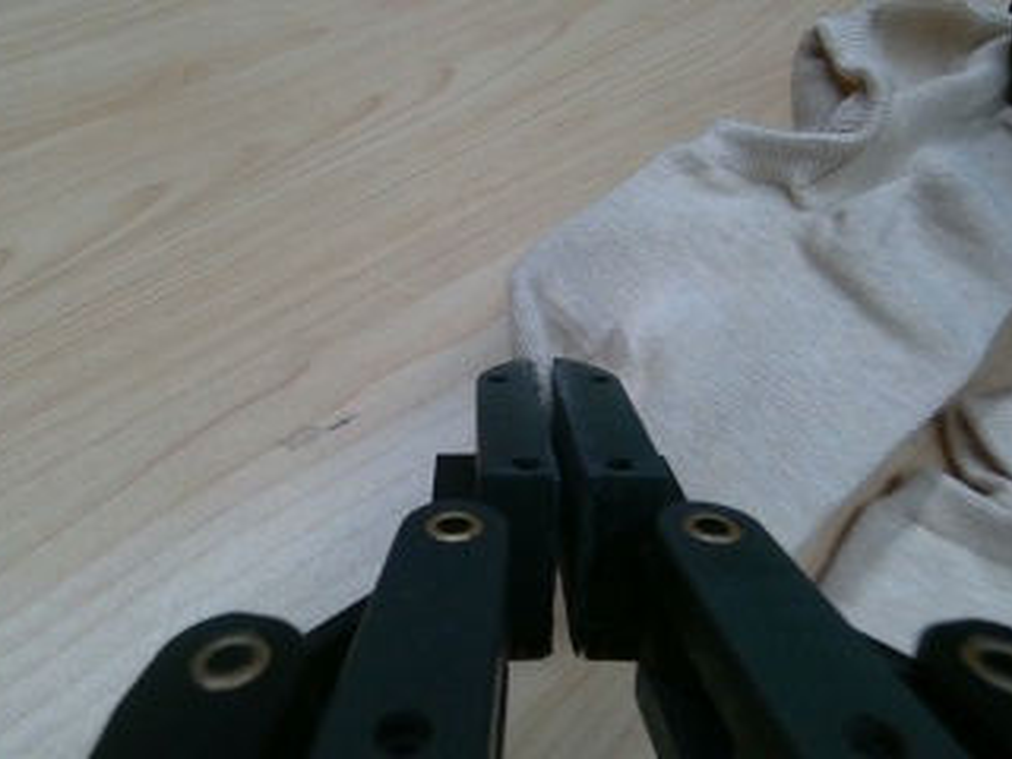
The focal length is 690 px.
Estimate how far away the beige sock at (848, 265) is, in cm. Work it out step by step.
Physical size ≈ 7.6 cm
Endpoints: (707, 133), (963, 374)
Size in pixels = √((963 − 707)² + (374 − 133)²) = 352 px
Depth = focal length × physical size ÷ size in pixels = 690 × 7.6 ÷ 352 = 14.9 cm
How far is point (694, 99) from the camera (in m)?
0.26
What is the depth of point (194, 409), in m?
0.17
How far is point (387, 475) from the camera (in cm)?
16.3
